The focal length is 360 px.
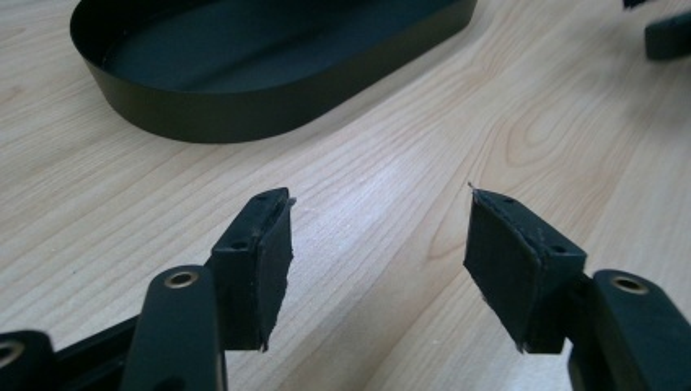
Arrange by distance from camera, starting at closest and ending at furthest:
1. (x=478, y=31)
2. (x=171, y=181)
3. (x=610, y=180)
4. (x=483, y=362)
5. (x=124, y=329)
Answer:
(x=124, y=329) → (x=483, y=362) → (x=171, y=181) → (x=610, y=180) → (x=478, y=31)

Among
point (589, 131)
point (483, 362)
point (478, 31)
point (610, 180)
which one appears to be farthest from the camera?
point (478, 31)

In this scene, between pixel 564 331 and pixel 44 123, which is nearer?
pixel 564 331

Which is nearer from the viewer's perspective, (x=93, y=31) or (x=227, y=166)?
(x=227, y=166)

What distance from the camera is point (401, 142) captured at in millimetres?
189

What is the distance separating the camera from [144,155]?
0.170 metres

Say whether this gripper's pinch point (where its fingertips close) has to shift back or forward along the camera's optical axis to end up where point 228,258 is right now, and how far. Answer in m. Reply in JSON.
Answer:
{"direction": "back", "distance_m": 0.045}

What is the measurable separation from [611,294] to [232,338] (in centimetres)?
7.3

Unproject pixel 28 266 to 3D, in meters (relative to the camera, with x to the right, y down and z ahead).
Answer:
(-0.120, 0.027, 0.133)

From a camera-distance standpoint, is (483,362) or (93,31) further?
(93,31)

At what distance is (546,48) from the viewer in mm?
263

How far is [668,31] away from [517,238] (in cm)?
21.0

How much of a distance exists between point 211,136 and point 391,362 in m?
0.130

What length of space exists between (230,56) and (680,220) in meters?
0.258

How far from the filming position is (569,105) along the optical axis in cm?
22.0

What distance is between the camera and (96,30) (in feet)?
0.647

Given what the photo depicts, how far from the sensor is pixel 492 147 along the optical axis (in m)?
0.192

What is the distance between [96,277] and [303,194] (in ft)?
0.284

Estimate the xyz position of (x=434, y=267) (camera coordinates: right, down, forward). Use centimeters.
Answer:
(3.6, 3.0, 14.5)

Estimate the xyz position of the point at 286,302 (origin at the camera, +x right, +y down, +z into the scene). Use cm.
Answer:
(-2.2, 4.0, 13.2)

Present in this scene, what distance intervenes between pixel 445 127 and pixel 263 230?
0.149 metres

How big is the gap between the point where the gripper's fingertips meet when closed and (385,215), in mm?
46

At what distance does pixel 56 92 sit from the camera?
0.193m

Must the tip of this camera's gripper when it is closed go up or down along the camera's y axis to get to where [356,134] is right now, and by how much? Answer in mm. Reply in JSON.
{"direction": "up", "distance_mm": 40}

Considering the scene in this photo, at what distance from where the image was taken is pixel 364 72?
0.664ft

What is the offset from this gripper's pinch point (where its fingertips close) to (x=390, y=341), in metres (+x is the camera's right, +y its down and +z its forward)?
(0.006, 0.045, 0.013)

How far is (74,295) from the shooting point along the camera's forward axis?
0.128m
